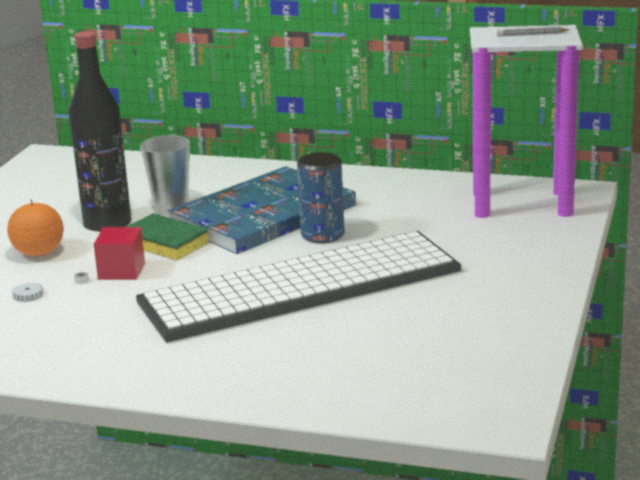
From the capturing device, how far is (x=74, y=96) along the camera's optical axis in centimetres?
205.0

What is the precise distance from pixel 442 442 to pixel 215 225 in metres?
0.644

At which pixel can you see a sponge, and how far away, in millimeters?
(170, 236), 2027 millimeters

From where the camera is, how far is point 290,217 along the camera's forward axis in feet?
6.798

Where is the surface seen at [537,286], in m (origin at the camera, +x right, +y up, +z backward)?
(0.296, -0.063, -1.879)

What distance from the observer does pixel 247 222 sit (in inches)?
81.19

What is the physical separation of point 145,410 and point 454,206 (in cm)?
70.4

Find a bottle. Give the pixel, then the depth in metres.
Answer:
(98, 144), 2.056 metres

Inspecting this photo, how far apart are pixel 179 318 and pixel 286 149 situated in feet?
2.409

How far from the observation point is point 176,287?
1.889 meters

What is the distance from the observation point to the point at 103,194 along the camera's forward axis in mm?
2089

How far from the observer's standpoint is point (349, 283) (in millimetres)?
1876

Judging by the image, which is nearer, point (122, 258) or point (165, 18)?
point (122, 258)

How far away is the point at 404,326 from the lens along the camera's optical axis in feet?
5.880

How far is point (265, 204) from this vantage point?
6.961ft

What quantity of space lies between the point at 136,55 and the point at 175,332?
0.853m

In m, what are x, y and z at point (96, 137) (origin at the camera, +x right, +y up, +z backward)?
(-0.332, 0.152, -2.051)

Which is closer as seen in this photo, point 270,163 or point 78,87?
point 78,87

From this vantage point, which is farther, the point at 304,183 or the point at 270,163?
the point at 270,163
